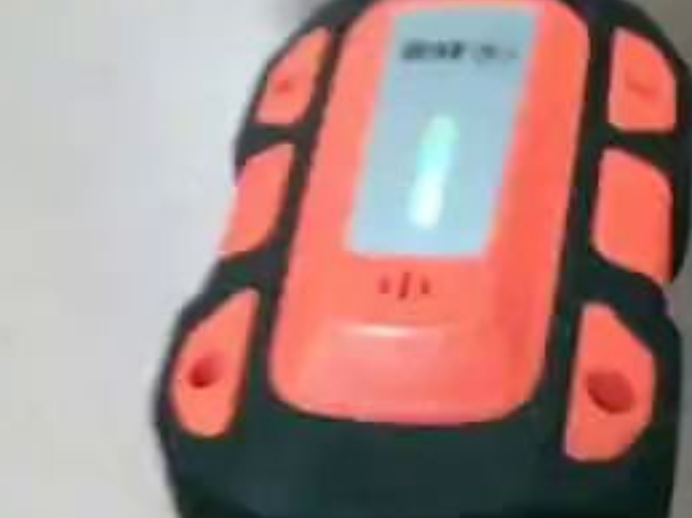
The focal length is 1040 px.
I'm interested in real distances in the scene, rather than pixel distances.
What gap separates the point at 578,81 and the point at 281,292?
0.05 metres

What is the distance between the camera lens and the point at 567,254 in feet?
0.40

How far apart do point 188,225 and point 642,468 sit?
0.13m

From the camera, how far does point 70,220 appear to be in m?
0.22

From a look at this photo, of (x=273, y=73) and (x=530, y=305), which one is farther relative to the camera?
(x=273, y=73)

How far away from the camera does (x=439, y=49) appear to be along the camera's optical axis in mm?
141

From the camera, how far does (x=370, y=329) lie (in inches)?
4.53

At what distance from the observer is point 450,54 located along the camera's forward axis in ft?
0.46

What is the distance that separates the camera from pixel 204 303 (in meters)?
0.13

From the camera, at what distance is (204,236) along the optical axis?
0.21 meters

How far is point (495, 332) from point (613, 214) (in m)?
0.03

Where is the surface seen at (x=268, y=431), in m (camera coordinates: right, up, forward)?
(-0.008, -0.019, 0.114)

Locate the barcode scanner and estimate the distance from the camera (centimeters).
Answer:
(436, 303), 11.5 centimeters

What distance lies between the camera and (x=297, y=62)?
15.5 cm

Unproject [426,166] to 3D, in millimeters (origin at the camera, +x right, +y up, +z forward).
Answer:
(10, 11, 128)

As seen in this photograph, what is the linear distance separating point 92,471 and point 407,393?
0.527 ft

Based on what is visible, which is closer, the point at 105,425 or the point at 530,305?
the point at 530,305

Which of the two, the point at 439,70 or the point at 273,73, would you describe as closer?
the point at 439,70
